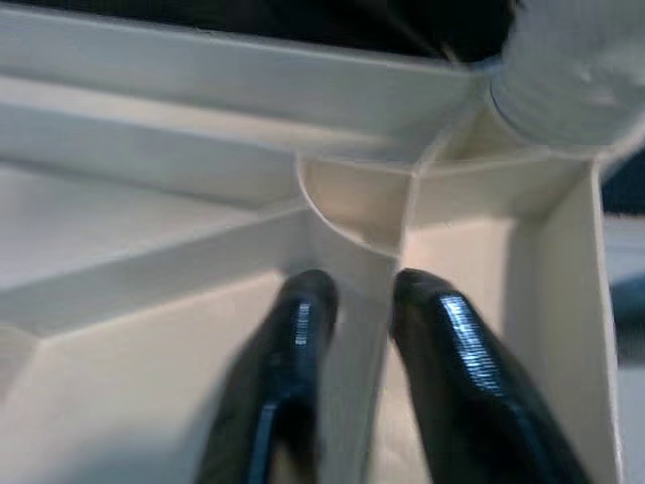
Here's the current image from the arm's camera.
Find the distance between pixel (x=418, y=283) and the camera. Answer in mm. roughly 87 mm
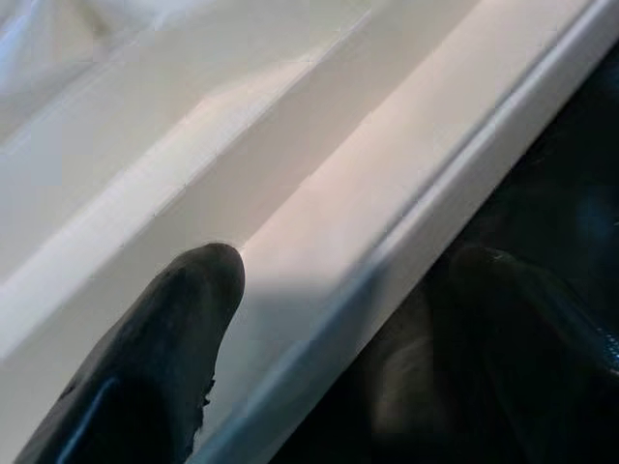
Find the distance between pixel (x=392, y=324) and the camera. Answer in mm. roughly 118 mm
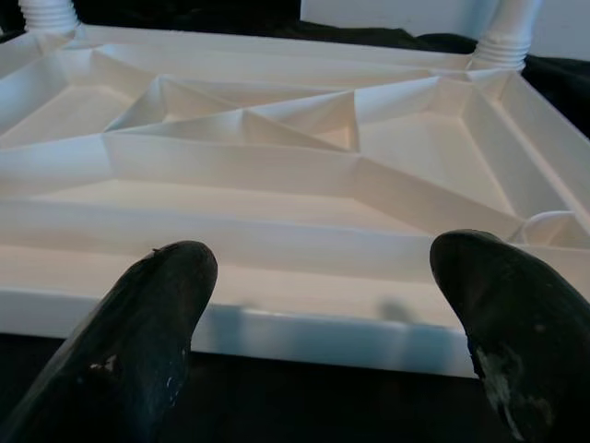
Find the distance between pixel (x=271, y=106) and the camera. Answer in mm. roughly 253 mm
